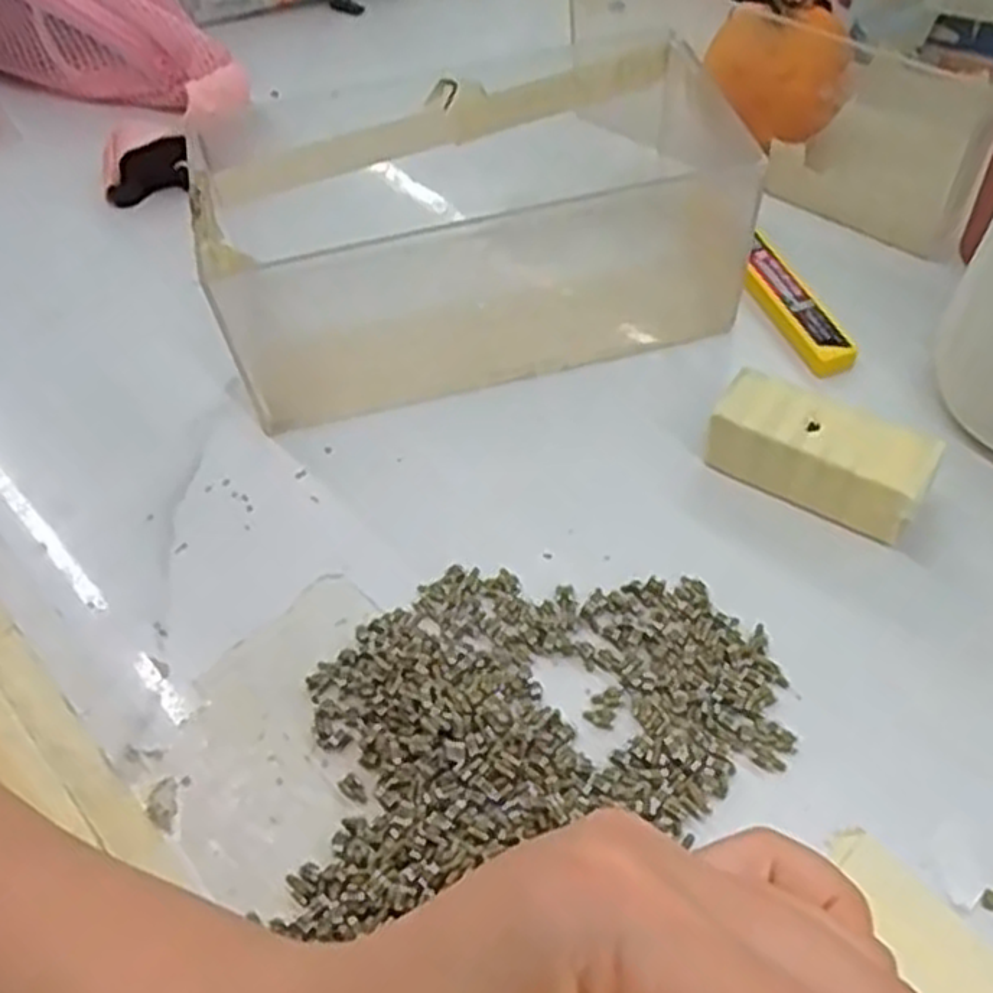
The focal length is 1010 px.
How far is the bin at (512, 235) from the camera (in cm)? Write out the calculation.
Opposite edges: (200, 286), (765, 158)
True size: about 21.1 cm
Size in the image = sqrt((765 - 200)^2 + (286 - 158)^2) = 579 px
Distance = focal length * true size / size in the image = 1010 * 21.1 / 579 = 36.8 cm
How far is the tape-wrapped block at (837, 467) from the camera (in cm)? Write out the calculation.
Opposite edges: (711, 412), (922, 497)
True size: about 7.0 cm
Size in the image = sqrt((922 - 711)^2 + (497 - 412)^2) = 227 px
Distance = focal length * true size / size in the image = 1010 * 7.0 / 227 = 31.1 cm
